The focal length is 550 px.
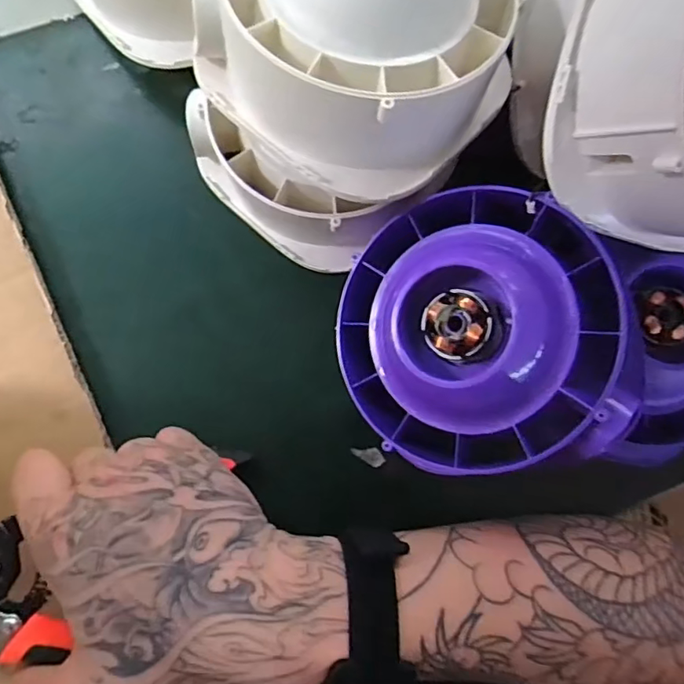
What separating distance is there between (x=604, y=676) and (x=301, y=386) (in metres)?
0.21

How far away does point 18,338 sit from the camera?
304 mm

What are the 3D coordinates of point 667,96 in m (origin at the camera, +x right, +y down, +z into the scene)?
(0.110, -0.083, 0.187)

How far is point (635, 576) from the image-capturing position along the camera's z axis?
26.0cm

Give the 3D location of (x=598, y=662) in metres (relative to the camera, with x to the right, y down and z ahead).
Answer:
(0.117, 0.146, 0.249)

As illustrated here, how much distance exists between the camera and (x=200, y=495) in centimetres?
24.1

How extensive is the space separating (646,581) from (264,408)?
22.1cm

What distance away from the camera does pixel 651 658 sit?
25.0cm

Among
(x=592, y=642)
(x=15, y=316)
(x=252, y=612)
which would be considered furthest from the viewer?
(x=15, y=316)

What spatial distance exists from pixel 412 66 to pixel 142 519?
0.22 meters

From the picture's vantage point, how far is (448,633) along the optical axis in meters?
0.23

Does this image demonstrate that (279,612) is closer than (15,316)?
Yes

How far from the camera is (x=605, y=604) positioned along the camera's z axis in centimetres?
24.9

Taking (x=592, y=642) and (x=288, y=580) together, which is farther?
(x=592, y=642)

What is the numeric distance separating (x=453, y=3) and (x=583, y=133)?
76 mm

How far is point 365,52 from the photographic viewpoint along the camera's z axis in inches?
8.80

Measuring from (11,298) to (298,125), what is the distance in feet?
0.61

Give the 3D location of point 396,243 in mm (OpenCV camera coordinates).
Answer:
(27, -48, 270)

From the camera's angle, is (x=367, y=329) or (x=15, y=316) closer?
(x=367, y=329)

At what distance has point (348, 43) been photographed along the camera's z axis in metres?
0.22

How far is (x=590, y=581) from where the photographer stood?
25.3cm

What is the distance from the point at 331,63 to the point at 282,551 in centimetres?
20.3

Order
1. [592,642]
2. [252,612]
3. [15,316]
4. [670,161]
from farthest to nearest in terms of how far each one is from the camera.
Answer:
[15,316] > [592,642] > [252,612] > [670,161]
